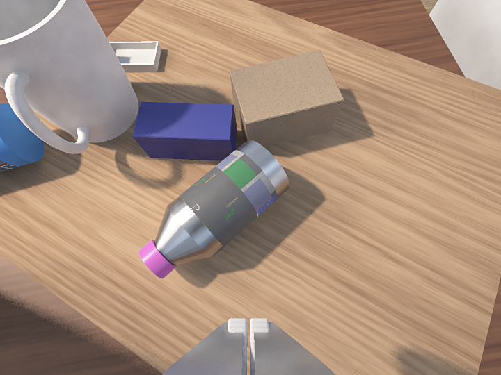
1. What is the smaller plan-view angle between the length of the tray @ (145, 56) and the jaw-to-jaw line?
1 degree
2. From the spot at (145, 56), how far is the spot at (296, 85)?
20.5 cm
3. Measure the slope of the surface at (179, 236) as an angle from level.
34 degrees
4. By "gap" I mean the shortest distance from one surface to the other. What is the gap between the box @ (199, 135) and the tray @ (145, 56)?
8.0 cm
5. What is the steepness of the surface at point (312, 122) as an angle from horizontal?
90 degrees
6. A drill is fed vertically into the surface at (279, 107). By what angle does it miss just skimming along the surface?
90 degrees
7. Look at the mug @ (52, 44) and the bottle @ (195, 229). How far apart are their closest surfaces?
9.8 cm
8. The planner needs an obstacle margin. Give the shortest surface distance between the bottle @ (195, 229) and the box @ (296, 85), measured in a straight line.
0.9 cm
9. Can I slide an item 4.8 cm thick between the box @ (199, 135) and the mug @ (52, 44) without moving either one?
no
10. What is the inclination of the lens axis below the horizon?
69 degrees
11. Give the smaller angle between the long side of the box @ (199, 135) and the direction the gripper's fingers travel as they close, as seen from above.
4 degrees
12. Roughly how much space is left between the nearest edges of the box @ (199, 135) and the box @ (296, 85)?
0.5 cm
